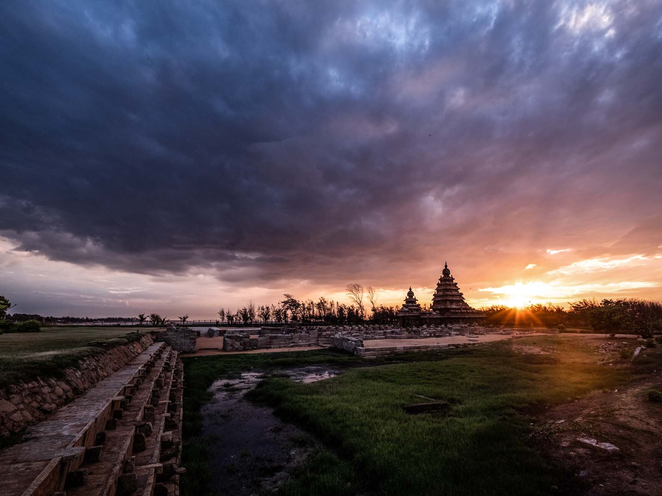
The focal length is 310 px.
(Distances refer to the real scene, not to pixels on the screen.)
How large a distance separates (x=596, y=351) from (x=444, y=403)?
16204 mm

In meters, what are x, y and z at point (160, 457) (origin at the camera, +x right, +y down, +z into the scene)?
(-2.87, 3.54, 5.15)

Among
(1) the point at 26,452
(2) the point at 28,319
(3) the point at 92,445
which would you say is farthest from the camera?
(2) the point at 28,319

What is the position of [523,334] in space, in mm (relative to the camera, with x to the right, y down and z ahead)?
(22239, 10063, 35588)

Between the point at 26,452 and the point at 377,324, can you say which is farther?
the point at 377,324

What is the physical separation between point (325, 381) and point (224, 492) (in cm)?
730

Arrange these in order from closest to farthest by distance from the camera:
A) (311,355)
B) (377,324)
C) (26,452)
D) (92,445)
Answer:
(26,452) < (92,445) < (311,355) < (377,324)

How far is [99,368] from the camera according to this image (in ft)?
27.9

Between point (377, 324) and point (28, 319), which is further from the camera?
point (377, 324)

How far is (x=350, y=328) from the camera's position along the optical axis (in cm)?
3726

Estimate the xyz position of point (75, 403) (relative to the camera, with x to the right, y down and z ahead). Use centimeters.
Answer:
(-494, 302, 591)

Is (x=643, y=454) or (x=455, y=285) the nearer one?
(x=643, y=454)

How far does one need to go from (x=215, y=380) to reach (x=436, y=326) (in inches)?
1511

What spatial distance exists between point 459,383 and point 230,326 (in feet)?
168

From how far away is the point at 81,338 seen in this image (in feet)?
46.6

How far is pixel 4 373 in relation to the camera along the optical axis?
5445 mm

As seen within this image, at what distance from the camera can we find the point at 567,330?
37.8 m

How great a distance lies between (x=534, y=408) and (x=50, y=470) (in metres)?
9.88

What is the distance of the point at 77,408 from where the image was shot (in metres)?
5.55

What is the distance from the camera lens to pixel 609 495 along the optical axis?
4310 millimetres

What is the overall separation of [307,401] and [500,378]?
7.67 meters

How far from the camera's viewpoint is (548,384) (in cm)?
1052

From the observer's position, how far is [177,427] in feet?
23.1
